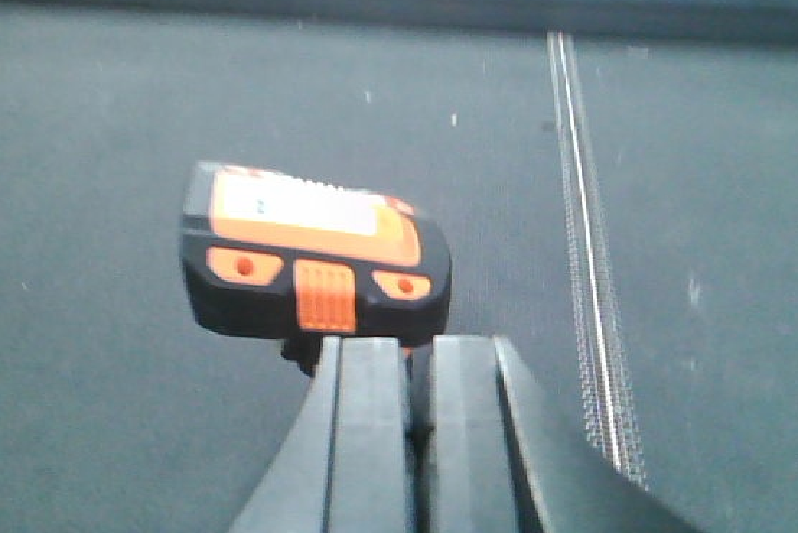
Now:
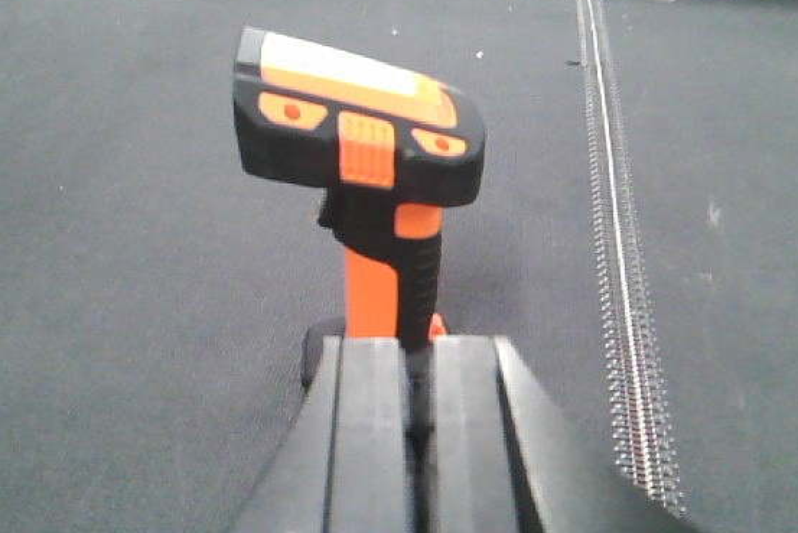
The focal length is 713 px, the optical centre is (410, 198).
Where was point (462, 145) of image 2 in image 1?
[426, 284]
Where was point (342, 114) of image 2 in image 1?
[298, 263]
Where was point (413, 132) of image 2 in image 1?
[374, 275]
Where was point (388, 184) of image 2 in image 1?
[350, 328]
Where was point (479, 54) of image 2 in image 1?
[454, 118]
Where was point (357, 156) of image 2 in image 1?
[315, 305]
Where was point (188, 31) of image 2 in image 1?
[158, 102]
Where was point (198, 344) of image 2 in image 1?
[164, 465]
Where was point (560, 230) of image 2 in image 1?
[539, 315]
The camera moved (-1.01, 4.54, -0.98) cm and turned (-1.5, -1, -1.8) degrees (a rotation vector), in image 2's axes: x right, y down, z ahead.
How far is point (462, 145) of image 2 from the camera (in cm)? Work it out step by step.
In image 1: (426, 284)
Lens distortion: small
Corrected for the turn = (426, 284) rotated by (1.5, 1, 1.8) degrees = (436, 266)
Parallax in y = 266 − 145 = 121 px
Pixels from centre = 266 − 198 = 68 px
Depth = (focal length × move down − pixels from centre × move ahead) / parallax = (713 × 4.54 − 68 × (-0.98)) / 121 = (3237.02 − (-66.64)) / 121 = 3303.66 / 121 = 27.3 cm
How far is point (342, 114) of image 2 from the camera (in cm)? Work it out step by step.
In image 1: (298, 263)
Lens distortion: small
Corrected for the turn = (298, 263) rotated by (1.5, 1, 1.8) degrees = (309, 241)
Parallax in y = 241 − 114 = 127 px
Pixels from centre = 241 − 198 = 43 px
Depth = (focal length × move down − pixels from centre × move ahead) / parallax = (713 × 4.54 − 43 × (-0.98)) / 127 = (3237.02 − (-42.14)) / 127 = 3279.16 / 127 = 25.8 cm
